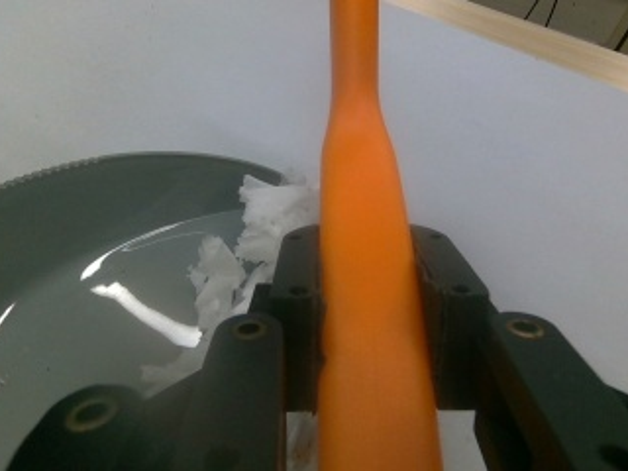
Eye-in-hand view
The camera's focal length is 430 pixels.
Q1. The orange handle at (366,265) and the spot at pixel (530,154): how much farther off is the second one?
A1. Approx. 13.7 centimetres

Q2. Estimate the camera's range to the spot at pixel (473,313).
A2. Approx. 7.6 centimetres

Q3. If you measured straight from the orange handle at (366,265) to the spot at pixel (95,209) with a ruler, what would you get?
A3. Approx. 13.3 centimetres

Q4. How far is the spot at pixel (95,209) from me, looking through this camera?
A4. Approx. 17.8 centimetres

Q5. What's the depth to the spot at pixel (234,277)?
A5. Approx. 17.3 centimetres

